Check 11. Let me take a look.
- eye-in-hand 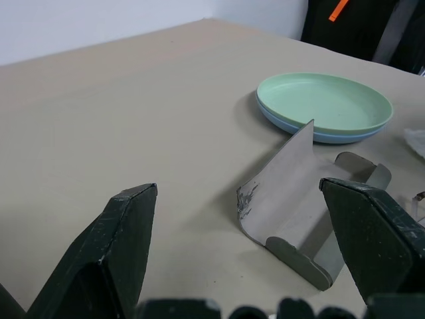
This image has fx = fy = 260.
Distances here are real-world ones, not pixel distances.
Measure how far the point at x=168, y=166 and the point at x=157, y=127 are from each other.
8.1 cm.
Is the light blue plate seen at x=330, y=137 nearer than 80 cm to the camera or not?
Yes.
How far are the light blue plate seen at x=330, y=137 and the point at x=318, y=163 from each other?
3.9 cm.
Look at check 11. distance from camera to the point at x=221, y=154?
31.8 cm.
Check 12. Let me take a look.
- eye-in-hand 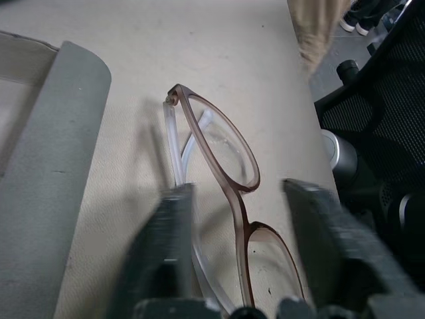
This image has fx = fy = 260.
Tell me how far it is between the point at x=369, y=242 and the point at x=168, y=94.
11.6 cm.
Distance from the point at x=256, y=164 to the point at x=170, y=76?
7.4 cm.
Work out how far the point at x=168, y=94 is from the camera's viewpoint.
14.4 cm.
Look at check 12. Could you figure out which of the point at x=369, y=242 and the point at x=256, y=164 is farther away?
The point at x=256, y=164.
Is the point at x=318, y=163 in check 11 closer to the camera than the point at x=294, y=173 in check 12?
No.
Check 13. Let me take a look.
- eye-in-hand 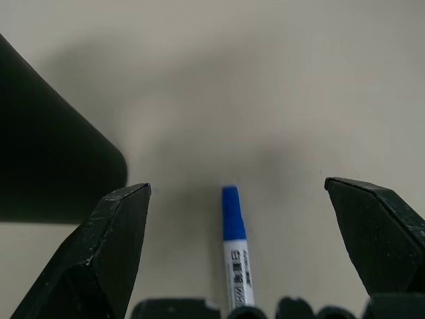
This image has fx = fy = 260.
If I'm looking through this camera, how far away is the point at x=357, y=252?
8.2 cm.
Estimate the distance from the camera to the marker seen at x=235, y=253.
14.7 cm.
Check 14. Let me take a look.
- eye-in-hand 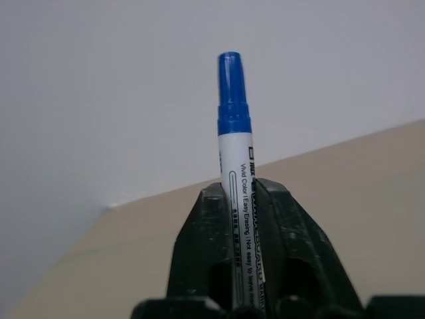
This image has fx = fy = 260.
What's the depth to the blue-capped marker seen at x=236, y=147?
9.5 cm.
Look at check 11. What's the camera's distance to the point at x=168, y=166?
29.5 cm.
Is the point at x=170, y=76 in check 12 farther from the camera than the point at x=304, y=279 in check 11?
No.
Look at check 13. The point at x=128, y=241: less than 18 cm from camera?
Yes.
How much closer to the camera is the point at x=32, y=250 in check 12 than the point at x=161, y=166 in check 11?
22.4 cm.
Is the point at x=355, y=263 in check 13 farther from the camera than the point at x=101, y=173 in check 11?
No.
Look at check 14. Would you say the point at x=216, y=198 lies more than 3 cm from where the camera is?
Yes.
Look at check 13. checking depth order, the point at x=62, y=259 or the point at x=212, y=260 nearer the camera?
The point at x=62, y=259.
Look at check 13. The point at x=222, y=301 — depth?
15.7 cm.
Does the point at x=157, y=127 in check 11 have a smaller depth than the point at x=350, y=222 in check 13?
No.
